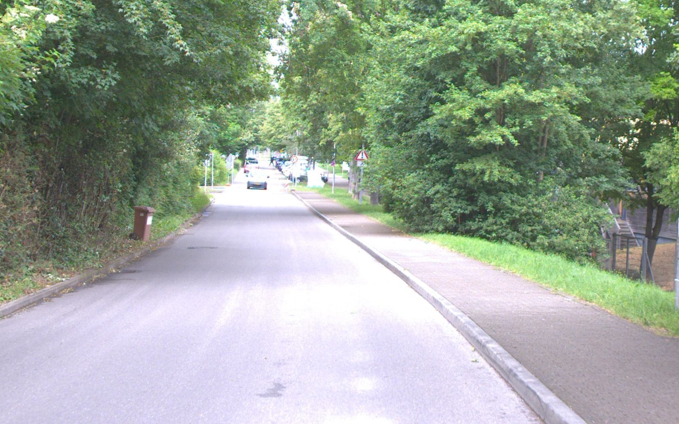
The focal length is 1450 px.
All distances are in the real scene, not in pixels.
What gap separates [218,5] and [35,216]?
25.5 ft

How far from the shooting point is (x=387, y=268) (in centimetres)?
3108

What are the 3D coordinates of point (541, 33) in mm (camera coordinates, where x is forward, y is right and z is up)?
(42027, 5861, 5161)

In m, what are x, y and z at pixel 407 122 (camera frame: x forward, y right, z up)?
(48.96, 2.28, 3.02)

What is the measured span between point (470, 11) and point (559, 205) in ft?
21.1

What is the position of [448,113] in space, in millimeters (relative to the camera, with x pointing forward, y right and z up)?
(43190, 3245, 2931)

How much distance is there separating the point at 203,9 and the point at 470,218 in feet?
70.2

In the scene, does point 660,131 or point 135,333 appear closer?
point 135,333

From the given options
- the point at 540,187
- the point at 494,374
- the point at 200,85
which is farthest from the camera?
the point at 540,187

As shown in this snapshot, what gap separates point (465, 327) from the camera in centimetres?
1686

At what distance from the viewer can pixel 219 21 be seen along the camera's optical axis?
82.6 feet

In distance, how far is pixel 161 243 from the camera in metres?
39.1

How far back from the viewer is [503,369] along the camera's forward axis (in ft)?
42.2

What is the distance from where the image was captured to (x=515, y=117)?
4457 cm

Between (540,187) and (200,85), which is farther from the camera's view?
(540,187)

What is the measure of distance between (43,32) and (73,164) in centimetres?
887

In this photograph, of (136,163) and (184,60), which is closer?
(184,60)

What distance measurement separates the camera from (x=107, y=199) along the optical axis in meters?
31.8

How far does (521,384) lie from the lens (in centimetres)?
1159

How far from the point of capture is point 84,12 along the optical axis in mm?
21649

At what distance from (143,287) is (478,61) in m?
21.1

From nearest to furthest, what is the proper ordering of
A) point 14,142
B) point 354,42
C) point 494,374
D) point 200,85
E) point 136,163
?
point 494,374 → point 14,142 → point 200,85 → point 136,163 → point 354,42

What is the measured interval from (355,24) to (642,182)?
21.9m
